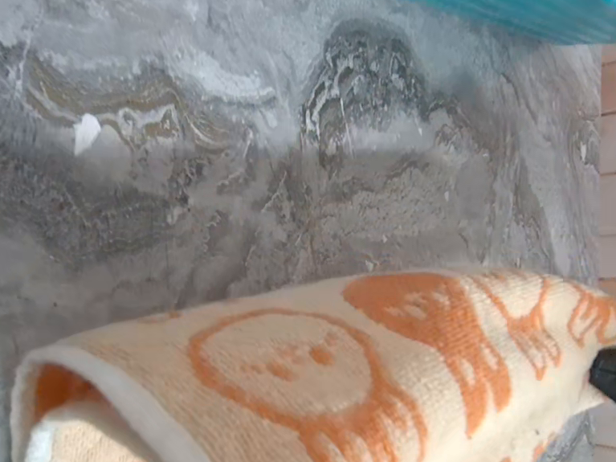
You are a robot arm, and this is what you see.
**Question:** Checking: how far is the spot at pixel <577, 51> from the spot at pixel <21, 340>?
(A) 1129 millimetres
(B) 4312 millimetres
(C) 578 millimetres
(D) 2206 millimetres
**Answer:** C

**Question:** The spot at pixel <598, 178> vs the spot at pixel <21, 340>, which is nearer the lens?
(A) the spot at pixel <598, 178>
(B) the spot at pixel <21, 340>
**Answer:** B

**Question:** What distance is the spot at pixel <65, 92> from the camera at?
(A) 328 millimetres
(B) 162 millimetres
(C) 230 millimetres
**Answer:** B

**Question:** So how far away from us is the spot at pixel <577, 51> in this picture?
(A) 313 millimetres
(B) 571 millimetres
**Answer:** B

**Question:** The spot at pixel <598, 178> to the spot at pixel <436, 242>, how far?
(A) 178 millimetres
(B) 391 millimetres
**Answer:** B

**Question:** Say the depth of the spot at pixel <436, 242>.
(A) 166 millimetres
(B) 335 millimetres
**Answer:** B

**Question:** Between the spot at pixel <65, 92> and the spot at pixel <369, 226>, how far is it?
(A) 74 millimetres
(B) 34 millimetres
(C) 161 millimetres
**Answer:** C

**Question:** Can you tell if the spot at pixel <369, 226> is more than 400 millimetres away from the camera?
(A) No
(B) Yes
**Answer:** A

